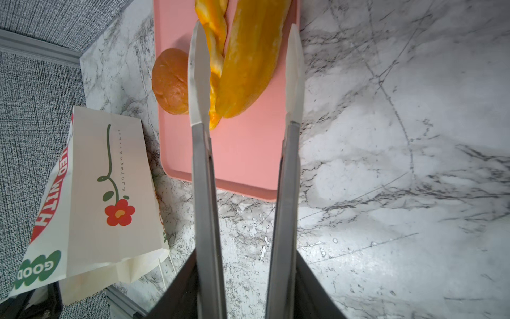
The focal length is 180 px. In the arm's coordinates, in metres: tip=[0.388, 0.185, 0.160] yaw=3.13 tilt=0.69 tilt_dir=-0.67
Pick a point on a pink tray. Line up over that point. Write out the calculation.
Pink tray: pixel (247, 137)
Spot straight below the gripper: (245, 255)
Gap right in the image ≈ -0.089 m
Gap up in the image ≈ 0.060 m
Image right, in the arm's axes = (cos(yaw), sin(yaw)) = (cos(3.13), sin(3.13)) = (-1.000, 0.012)
Image up, in the arm's axes = (-sin(yaw), cos(yaw)) = (-0.012, -1.000)
Move = gap right × image right + gap up × image up = -0.089 × (-1.000, 0.012) + 0.060 × (-0.012, -1.000) = (0.088, -0.061) m
Goal = tip + move = (0.388, 0.185) + (0.088, -0.061) = (0.476, 0.124) m
Length of the move = √(0.088² + (-0.061)²) = 0.107 m
Lined up to begin with (within 0.02 m)? 0.107 ≥ 0.02, so no
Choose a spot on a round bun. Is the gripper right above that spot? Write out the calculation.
Round bun: pixel (170, 64)
Spot straight below the gripper: (245, 255)
Gap right in the image ≈ -0.194 m
Gap up in the image ≈ 0.162 m
Image right, in the arm's axes = (cos(yaw), sin(yaw)) = (cos(3.13), sin(3.13)) = (-1.000, 0.012)
Image up, in the arm's axes = (-sin(yaw), cos(yaw)) = (-0.012, -1.000)
Move = gap right × image right + gap up × image up = -0.194 × (-1.000, 0.012) + 0.162 × (-0.012, -1.000) = (0.192, -0.164) m
Goal = tip + move = (0.388, 0.185) + (0.192, -0.164) = (0.580, 0.021) m
Length of the move = √(0.192² + (-0.164)²) = 0.253 m
Lined up (within 0.02 m)? 0.253 ≥ 0.02, so no
